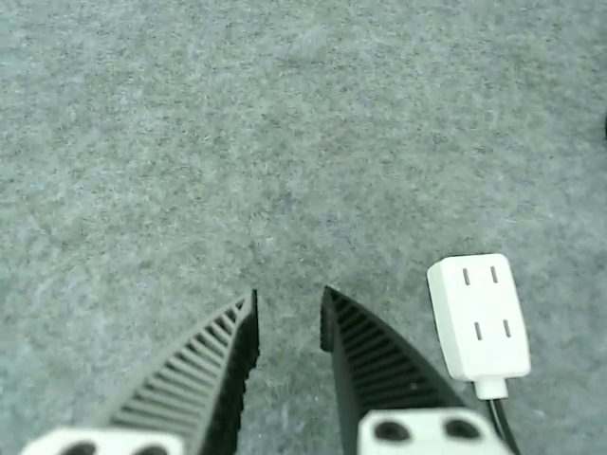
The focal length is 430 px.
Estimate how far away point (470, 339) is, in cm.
16.7
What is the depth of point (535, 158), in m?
0.231
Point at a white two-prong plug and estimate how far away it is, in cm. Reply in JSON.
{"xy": [472, 289], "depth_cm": 17.4}
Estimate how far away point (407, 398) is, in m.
0.087
